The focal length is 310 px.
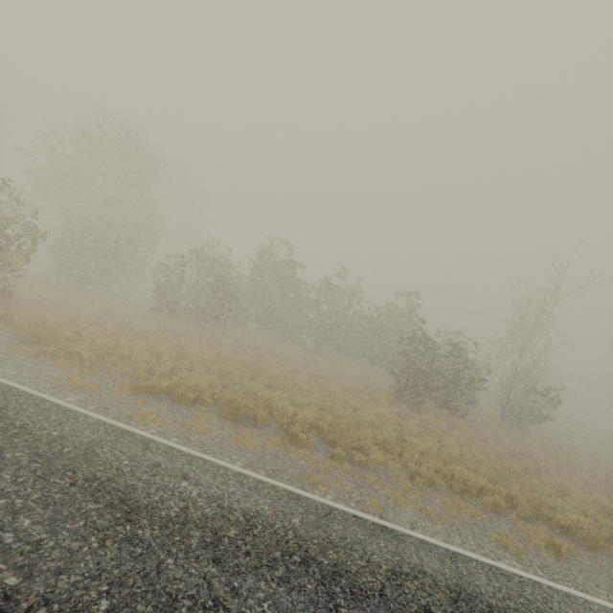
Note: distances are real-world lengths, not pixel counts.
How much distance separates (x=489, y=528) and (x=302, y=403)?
19.8 ft

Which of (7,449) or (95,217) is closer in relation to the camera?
(7,449)

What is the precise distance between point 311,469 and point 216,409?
126 inches

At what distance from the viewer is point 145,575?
11.0 feet

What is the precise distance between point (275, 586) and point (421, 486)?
18.8ft

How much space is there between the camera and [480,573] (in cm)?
530

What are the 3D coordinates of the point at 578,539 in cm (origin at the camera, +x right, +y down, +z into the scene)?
(719, 615, 809)

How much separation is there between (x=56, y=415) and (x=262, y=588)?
4.82 m

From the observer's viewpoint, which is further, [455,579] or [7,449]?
[455,579]

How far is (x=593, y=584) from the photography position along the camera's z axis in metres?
6.39

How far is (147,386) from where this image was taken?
824 cm

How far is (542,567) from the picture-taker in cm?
638

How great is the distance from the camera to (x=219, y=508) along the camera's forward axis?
473 cm

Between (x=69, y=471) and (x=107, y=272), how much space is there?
17.2 metres

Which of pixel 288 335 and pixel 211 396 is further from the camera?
pixel 288 335

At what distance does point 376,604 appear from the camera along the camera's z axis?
3.95 metres

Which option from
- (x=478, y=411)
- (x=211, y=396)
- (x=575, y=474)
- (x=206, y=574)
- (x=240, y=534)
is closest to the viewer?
(x=206, y=574)

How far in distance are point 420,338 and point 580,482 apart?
28.6ft

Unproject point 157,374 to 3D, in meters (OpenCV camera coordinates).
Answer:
(-4.57, 2.10, 9.40)

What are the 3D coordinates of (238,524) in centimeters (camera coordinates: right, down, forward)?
(-100, 322, 453)

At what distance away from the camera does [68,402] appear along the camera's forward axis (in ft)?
21.3

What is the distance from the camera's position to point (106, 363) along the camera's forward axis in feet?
29.9

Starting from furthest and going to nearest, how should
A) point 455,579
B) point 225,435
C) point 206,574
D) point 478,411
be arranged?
point 478,411 > point 225,435 > point 455,579 > point 206,574
